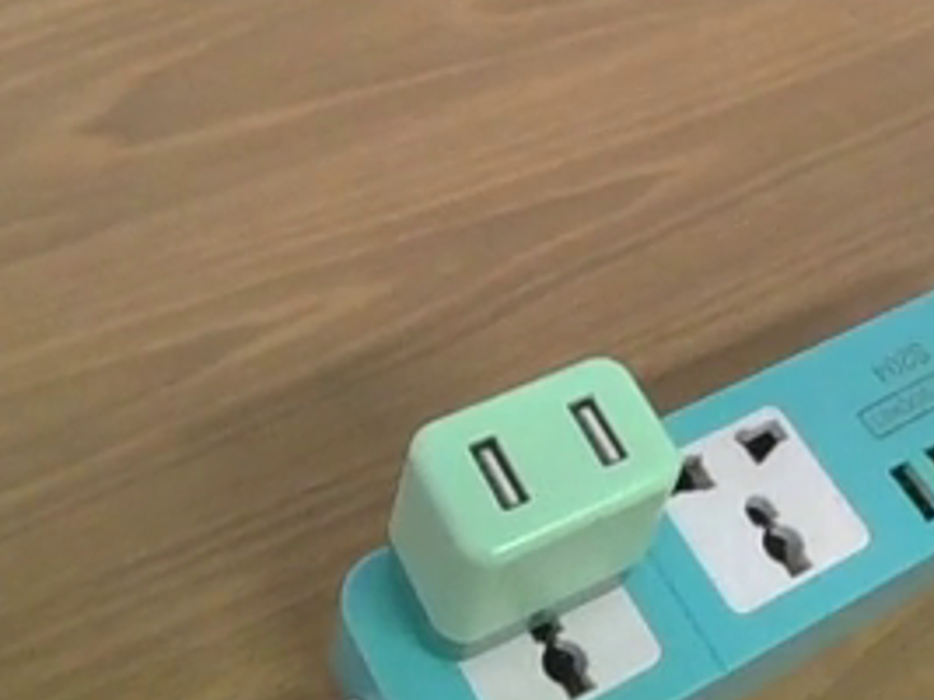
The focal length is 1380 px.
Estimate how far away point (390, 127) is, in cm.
34.9
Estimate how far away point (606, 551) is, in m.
0.23
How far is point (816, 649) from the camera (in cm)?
27.4
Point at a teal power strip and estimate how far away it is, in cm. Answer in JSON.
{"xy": [883, 453], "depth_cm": 27.7}
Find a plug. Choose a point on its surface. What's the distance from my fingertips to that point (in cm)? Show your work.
Where the fingertips would meet: pixel (544, 678), depth: about 9.5 cm
Plug: pixel (526, 505), depth: about 21.0 cm
Ahead = object depth - fingertip depth = 21.0 - 9.5 = 11.5 cm
Right of the fingertips: about -0.2 cm
Down from the fingertips: about 1.5 cm
Distance = sqrt(ahead^2 + right^2 + down^2) = sqrt(11.5^2 + (-0.2)^2 + 1.5^2) = 11.6 cm
